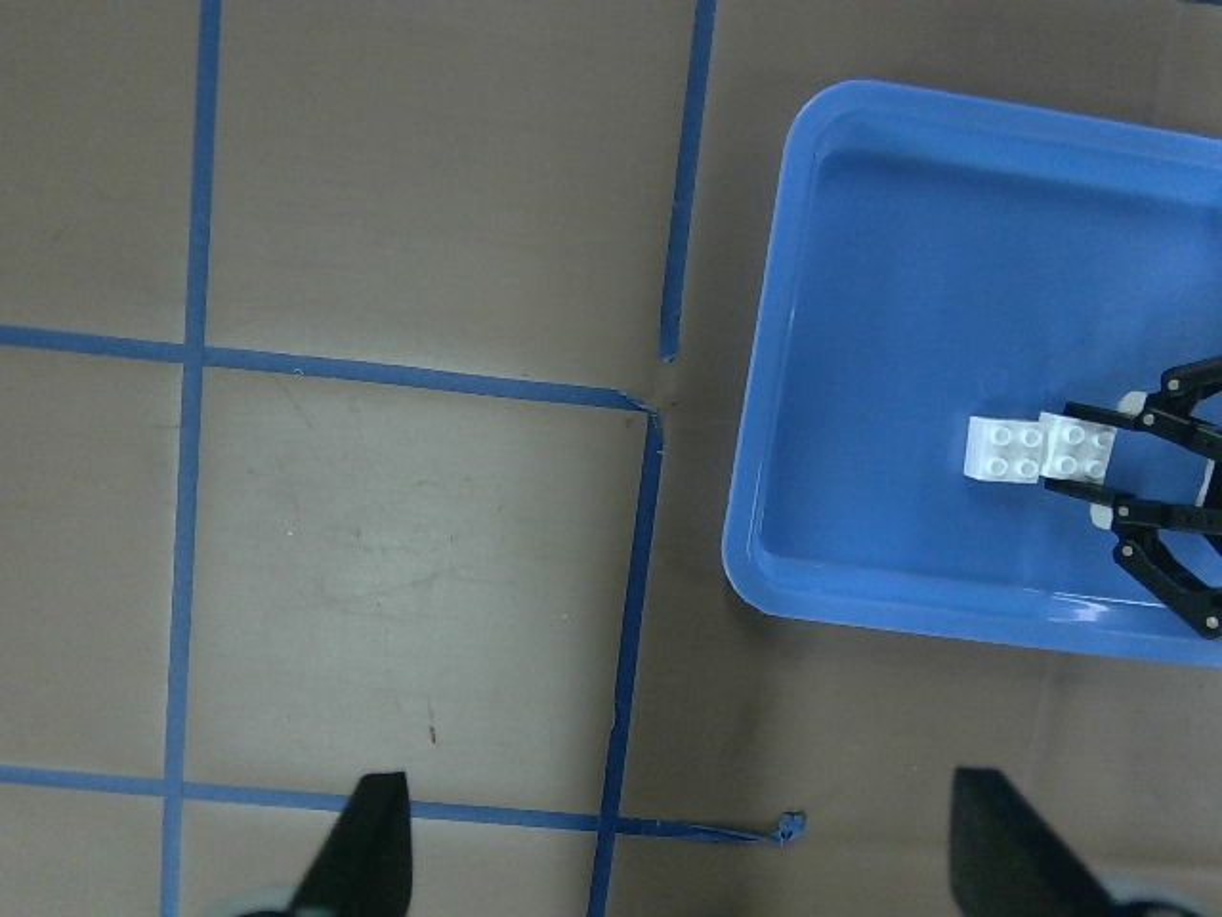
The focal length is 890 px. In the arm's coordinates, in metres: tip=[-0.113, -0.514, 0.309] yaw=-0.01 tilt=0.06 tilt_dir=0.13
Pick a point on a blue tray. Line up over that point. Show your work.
Blue tray: at (978, 256)
Going straight down, the gripper lands at: (610, 506)
Error right in the image ≈ 0.196 m
Error up in the image ≈ 0.128 m
Image right, in the arm's axes = (cos(yaw), sin(yaw)) = (cos(-0.01), sin(-0.01)) = (1.000, -0.010)
Image up, in the arm's axes = (-sin(yaw), cos(yaw)) = (0.010, 1.000)
Move = error right × image right + error up × image up = 0.196 × (1.000, -0.010) + 0.128 × (0.010, 1.000) = (0.197, 0.126) m
New position = tip + move = (-0.113, -0.514) + (0.197, 0.126) = (0.084, -0.388) m
Distance to move = √(0.197² + 0.126²) = 0.234 m
Already lined up (within 0.02 m)? 0.234 ≥ 0.02, so no
